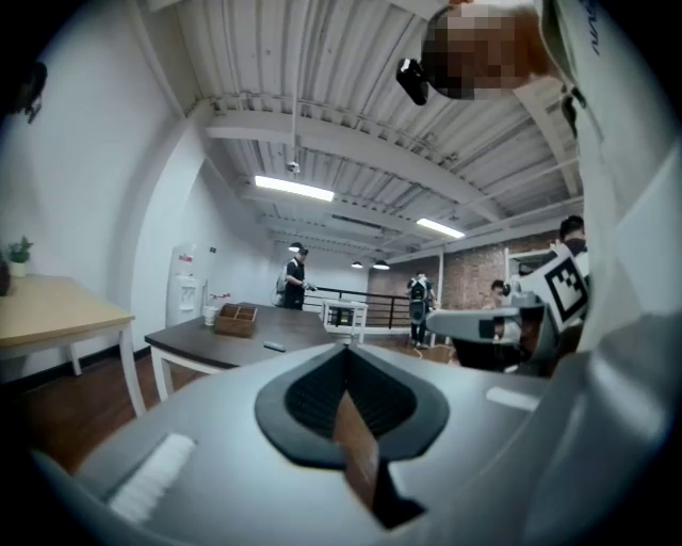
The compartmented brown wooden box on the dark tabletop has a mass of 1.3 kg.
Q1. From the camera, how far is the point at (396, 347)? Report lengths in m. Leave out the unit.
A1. 2.92

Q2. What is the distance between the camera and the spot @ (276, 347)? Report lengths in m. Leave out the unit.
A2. 0.63

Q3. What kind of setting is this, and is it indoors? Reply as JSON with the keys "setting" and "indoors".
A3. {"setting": "large room with tables", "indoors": true}

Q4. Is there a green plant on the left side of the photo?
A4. Yes, there is.

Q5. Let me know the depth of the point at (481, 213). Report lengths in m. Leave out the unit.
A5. 2.24

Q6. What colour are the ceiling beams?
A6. The ceiling beams are white.

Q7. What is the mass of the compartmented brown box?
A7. The compartmented brown box has a mass of 1.3 kg.

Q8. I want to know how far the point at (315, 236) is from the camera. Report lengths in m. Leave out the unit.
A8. 4.87

